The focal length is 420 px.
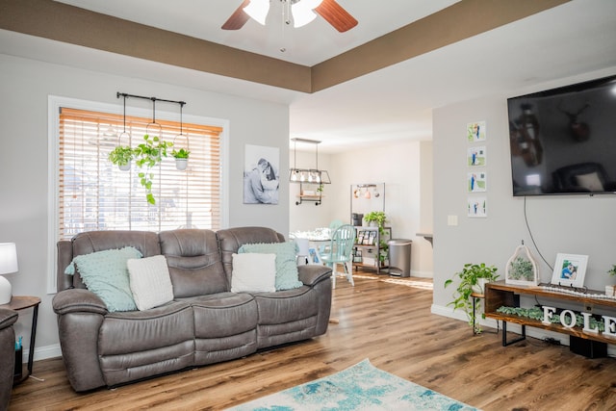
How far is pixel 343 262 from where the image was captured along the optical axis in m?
6.54

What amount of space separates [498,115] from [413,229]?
11.9 feet

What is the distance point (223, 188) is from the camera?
4.42 meters

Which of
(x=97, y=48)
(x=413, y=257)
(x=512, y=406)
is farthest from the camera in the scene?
(x=413, y=257)

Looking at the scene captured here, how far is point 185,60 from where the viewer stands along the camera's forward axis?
3611mm

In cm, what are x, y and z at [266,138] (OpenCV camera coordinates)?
(-48, -77, 474)

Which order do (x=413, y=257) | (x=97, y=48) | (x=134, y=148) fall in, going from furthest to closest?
1. (x=413, y=257)
2. (x=134, y=148)
3. (x=97, y=48)

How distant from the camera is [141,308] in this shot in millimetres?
3033

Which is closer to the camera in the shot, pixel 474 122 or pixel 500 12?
pixel 500 12

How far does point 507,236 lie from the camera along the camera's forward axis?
4246 millimetres

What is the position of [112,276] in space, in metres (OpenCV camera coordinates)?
(-1.43, 0.52, 3.04)

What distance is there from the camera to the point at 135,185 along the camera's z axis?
12.9 feet

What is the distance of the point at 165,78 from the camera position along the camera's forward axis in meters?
3.90

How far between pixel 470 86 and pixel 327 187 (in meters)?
5.35

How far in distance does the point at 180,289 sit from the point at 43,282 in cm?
112

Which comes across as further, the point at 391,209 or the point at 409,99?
the point at 391,209

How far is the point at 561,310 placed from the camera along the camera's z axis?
3.65 metres

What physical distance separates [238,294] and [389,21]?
2536 millimetres

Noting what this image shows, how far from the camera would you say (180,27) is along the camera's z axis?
347 cm

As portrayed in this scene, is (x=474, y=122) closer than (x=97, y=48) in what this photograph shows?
No

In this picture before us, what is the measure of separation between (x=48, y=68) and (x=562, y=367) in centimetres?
478

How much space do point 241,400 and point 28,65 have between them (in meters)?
3.09

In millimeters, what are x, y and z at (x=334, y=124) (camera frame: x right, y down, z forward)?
(380, -1160, 5988)
